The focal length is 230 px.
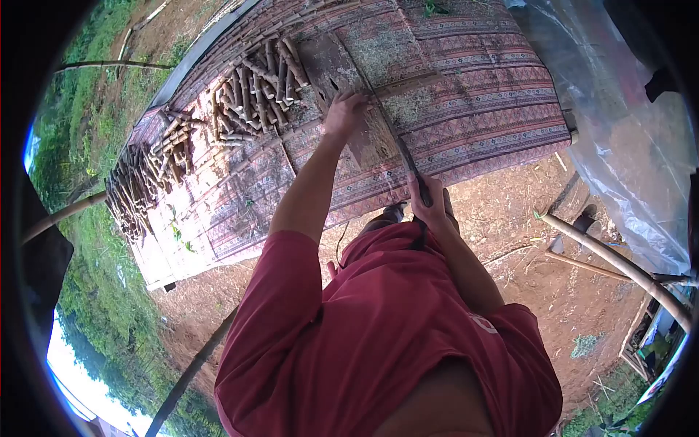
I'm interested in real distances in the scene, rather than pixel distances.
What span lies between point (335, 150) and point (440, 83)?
344mm

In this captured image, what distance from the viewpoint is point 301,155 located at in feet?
1.944

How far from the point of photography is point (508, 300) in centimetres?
140.6

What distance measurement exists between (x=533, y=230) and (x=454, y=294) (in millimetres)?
1453

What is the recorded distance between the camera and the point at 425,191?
1.443ft

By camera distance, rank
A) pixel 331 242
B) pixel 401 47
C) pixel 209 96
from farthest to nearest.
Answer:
pixel 331 242 → pixel 209 96 → pixel 401 47

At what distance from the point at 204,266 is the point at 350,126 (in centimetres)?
79.5

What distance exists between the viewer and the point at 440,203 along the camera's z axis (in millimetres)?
449

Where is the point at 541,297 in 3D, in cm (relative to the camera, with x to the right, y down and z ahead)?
(148.6, 61.0, 134.0)

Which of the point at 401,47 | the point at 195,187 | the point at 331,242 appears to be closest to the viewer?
the point at 401,47

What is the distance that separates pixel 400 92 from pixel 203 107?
657mm

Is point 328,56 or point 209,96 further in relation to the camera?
point 209,96

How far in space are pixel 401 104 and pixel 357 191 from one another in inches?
10.42

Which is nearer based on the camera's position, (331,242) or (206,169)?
(206,169)

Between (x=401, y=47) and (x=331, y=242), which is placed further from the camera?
(x=331, y=242)

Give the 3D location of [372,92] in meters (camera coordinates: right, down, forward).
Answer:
(0.025, -0.329, 0.493)

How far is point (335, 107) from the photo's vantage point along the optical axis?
0.451 m

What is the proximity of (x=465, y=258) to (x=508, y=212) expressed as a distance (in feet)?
3.725

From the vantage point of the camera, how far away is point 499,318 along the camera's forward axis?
0.308 meters

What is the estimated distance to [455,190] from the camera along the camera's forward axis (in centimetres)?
127.1

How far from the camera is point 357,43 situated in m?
0.459

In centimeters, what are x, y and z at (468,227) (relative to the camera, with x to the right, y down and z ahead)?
(68.2, 2.6, 133.4)

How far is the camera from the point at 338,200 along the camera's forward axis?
622 mm
